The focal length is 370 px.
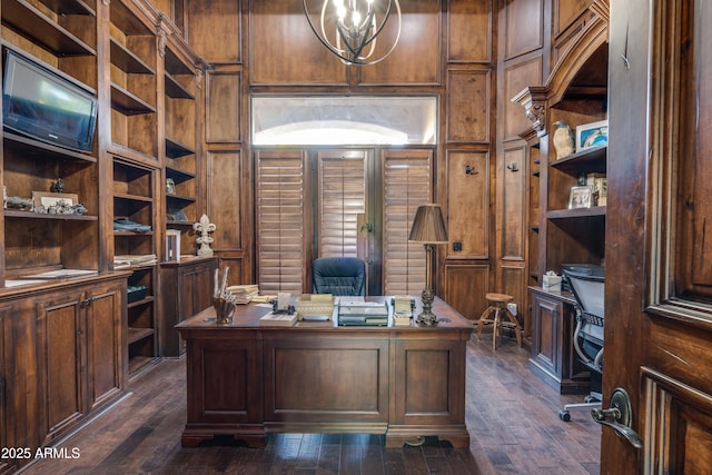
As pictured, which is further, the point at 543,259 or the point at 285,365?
the point at 543,259

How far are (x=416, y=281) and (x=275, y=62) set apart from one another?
11.3ft

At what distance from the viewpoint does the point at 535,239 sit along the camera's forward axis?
425cm

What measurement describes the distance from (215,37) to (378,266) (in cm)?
370

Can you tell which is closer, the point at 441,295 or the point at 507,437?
the point at 507,437

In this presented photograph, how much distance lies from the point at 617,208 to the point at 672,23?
1.02 ft

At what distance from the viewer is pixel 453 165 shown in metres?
4.91

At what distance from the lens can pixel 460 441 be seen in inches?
89.7

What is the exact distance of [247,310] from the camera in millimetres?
2654

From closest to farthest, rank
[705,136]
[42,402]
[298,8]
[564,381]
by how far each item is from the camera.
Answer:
[705,136] < [42,402] < [564,381] < [298,8]

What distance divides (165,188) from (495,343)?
406 centimetres

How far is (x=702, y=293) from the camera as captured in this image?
552 millimetres

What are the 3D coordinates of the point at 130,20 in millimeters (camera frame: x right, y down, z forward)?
(-2114, -2036, 3473)

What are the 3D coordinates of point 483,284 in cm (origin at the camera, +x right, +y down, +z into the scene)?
(170, 62, 494)

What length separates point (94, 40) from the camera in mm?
2842

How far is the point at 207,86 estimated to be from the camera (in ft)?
16.0

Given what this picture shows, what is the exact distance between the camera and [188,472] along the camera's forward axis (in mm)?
2064

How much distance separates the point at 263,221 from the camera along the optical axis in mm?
4953

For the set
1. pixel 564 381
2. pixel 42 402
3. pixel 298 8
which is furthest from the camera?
pixel 298 8

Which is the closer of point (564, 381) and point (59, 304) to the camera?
point (59, 304)

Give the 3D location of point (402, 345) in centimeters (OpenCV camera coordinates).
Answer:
(29, 67, 230)

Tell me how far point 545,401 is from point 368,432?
5.21 feet

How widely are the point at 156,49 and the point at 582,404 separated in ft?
16.1
